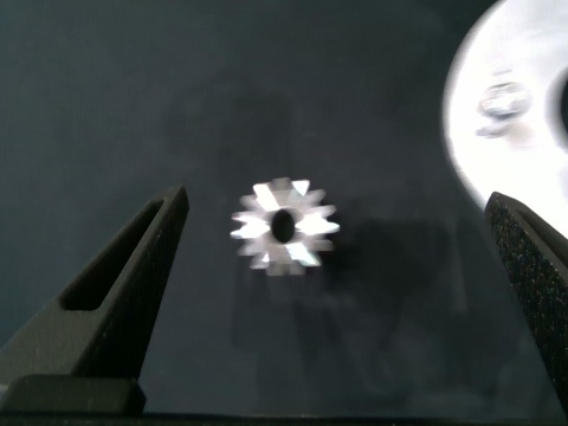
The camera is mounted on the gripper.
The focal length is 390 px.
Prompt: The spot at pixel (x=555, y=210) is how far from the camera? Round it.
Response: 6 in

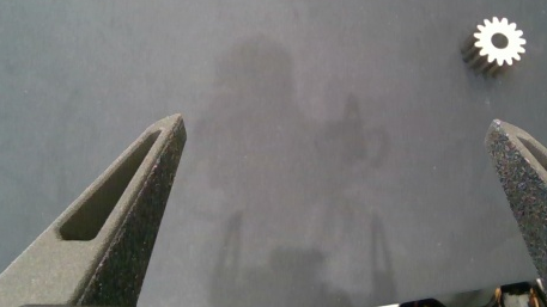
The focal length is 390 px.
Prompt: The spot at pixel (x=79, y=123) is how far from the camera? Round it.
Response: 13 in

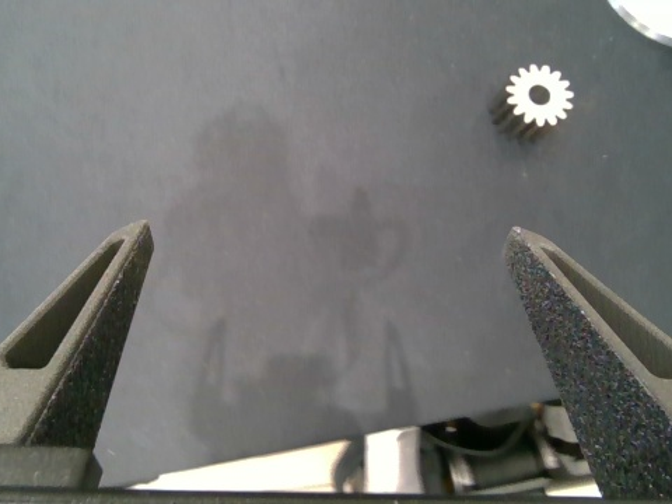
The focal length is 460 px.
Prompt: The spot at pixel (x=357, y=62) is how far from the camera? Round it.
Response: 13 in

